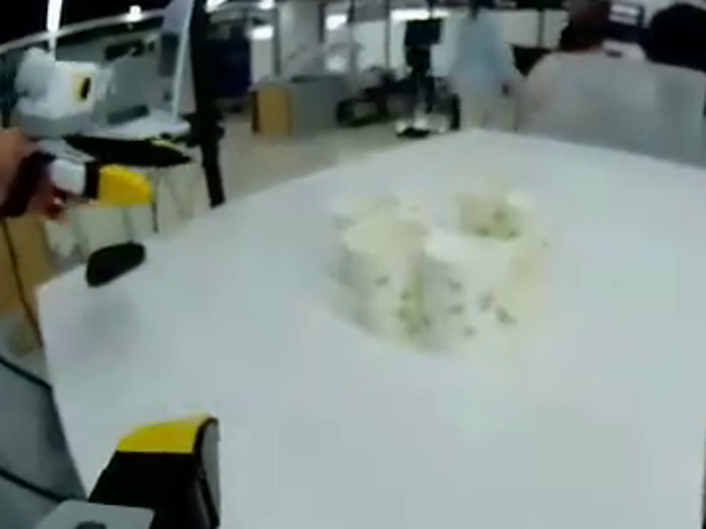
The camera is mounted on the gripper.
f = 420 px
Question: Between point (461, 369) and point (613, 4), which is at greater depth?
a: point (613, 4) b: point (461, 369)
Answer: a: point (613, 4)

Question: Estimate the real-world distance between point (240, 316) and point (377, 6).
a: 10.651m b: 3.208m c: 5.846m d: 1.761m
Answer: c: 5.846m

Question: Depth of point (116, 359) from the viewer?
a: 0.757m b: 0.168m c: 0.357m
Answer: c: 0.357m

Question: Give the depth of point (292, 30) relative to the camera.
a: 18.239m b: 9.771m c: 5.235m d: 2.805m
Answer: c: 5.235m

